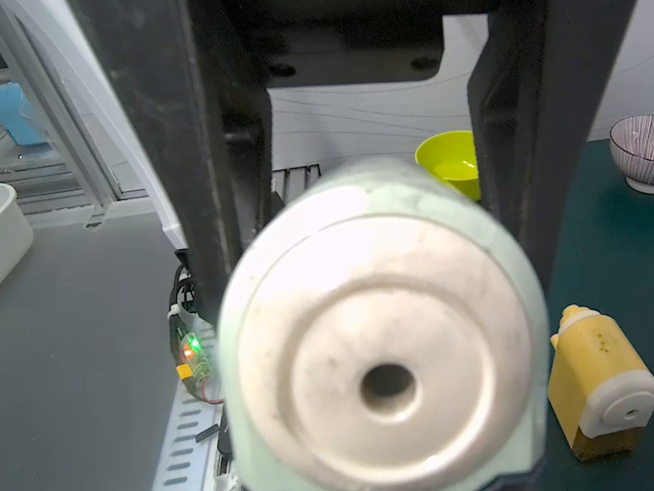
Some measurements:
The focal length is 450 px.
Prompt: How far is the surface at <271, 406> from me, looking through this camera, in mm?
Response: 67 mm or so.

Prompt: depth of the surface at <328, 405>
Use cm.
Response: That's 6.6 cm.

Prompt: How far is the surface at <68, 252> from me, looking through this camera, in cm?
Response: Depth: 63.3 cm.

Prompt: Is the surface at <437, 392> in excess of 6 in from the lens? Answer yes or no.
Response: No

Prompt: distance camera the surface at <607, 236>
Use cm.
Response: About 48.8 cm.

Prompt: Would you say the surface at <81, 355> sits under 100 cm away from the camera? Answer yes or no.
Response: Yes

